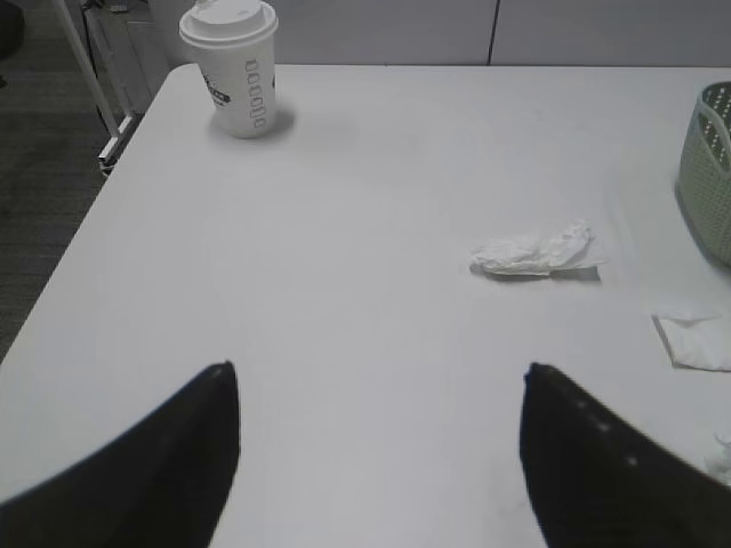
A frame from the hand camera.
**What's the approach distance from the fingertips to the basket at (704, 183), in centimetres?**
32.3 cm

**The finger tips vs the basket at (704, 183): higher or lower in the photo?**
lower

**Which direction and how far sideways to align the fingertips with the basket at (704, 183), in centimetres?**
right by 25.1 cm

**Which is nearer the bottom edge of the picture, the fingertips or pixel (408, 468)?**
pixel (408, 468)

